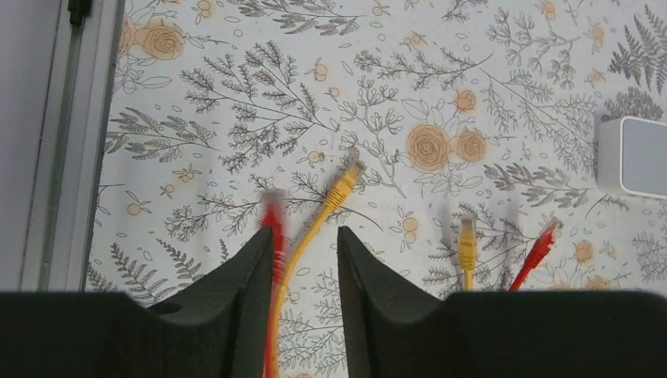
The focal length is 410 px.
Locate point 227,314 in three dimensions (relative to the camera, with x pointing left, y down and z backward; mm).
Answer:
(18, 22, -69)

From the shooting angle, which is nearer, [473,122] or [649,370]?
[649,370]

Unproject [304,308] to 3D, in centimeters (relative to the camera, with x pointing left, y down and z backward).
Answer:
(2.2, 8.8, -30.0)

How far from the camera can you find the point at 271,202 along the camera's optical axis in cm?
29.9

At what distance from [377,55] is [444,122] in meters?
0.080

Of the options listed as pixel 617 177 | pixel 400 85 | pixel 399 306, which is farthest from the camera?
pixel 617 177

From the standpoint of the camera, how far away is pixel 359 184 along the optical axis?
319 mm

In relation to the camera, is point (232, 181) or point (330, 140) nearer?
point (232, 181)

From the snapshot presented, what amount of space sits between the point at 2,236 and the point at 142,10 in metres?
0.182

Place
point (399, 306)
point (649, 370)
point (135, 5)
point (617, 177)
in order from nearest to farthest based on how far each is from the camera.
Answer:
point (649, 370), point (399, 306), point (135, 5), point (617, 177)

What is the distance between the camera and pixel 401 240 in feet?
1.067

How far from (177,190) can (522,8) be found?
34.4 cm

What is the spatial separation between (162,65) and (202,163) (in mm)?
77

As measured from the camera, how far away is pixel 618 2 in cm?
40.8

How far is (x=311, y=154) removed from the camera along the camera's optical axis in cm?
31.0

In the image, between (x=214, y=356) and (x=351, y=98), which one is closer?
(x=214, y=356)

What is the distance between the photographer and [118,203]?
270mm

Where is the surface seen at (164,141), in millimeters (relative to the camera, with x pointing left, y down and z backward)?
(121, -34, -282)

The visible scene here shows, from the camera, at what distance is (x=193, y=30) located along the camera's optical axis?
29.2 centimetres

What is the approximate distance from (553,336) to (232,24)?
1.035ft

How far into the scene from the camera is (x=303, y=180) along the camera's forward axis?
0.307 m

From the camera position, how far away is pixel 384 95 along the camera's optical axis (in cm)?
33.1

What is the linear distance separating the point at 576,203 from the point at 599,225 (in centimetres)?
3.1
